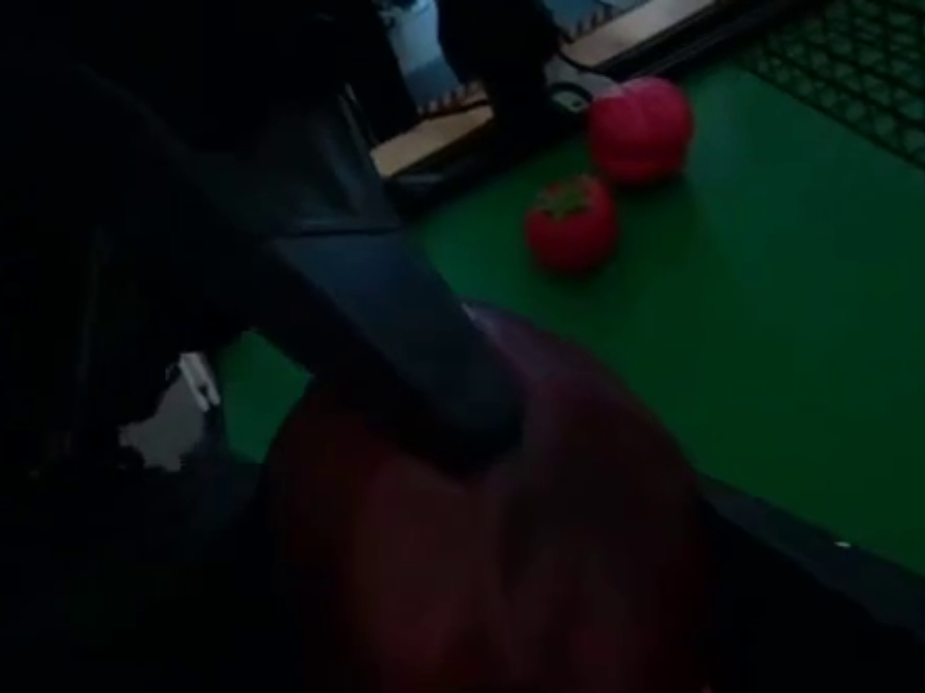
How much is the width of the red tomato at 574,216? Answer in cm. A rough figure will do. 6
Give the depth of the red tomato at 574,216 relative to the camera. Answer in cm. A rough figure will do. 46
